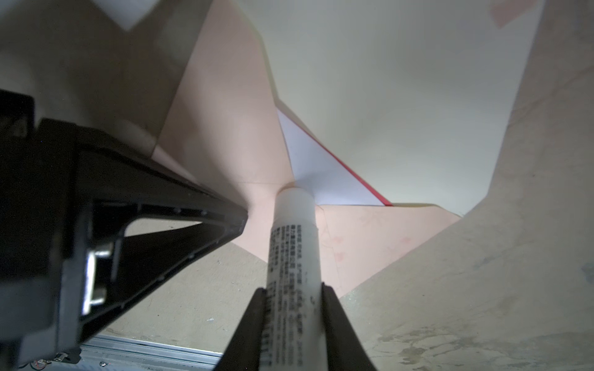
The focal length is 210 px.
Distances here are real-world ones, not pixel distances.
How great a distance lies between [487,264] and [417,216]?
7.4 centimetres

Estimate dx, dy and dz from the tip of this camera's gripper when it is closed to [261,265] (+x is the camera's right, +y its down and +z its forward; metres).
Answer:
(-0.023, 0.007, 0.062)

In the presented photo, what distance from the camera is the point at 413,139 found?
10.0 cm

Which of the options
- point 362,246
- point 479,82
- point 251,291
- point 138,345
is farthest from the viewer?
point 138,345

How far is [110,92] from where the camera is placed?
0.310 feet

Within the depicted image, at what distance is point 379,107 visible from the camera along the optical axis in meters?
0.092

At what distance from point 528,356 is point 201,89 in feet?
1.269

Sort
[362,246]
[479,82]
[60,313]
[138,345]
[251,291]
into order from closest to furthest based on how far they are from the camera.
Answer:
1. [60,313]
2. [479,82]
3. [362,246]
4. [251,291]
5. [138,345]

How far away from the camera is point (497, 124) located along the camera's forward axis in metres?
0.094

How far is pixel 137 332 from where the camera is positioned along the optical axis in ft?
0.782

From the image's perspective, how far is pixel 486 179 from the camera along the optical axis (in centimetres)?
11.0

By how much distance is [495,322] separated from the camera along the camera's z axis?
190 mm

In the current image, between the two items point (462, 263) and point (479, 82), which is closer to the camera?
point (479, 82)

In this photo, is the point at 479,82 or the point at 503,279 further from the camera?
the point at 503,279

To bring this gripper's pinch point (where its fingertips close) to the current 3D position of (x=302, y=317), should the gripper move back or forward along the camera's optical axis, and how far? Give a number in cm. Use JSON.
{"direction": "back", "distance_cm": 2.2}

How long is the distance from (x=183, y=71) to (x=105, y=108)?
0.147ft

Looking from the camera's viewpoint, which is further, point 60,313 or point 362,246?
point 362,246

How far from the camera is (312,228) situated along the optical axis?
0.322 ft

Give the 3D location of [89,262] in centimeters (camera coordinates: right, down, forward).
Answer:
(-6.1, 2.2, 6.3)

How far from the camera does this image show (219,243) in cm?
11.8

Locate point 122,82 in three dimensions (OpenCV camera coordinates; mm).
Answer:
(-75, -42, 92)

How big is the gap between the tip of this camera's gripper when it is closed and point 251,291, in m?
0.096

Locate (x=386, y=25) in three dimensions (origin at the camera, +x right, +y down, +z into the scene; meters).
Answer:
(0.034, -0.054, 0.077)

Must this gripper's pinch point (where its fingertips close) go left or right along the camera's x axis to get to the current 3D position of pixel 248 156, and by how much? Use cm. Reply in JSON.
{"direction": "left", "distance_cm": 2.2}

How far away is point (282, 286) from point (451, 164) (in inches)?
3.92

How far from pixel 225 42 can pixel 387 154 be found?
0.086m

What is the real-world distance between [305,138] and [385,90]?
0.129 feet
